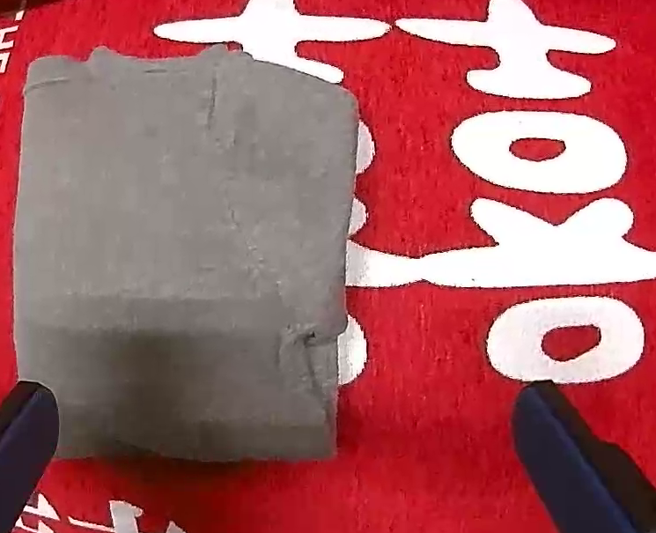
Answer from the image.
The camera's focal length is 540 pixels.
Question: Is the spot at (291, 346) less than 13 centimeters from the camera?
Answer: No.

Question: What is the direct line distance between the spot at (116, 322) and the spot at (77, 177)?
Answer: Around 10.1 centimeters.

Question: If I'm looking through this camera, how far away is the spot at (77, 177)?
Answer: Around 32.9 centimeters.

Question: What's the straight distance from the spot at (291, 346) over to the spot at (635, 55)?
Answer: Around 38.1 centimeters.

Question: Compare the depth of the spot at (116, 322) and the spot at (358, 130); which is closer to the camera?
Answer: The spot at (116, 322).

Question: which one closer to camera, the spot at (635, 55) or the spot at (309, 454)?
Answer: The spot at (309, 454).

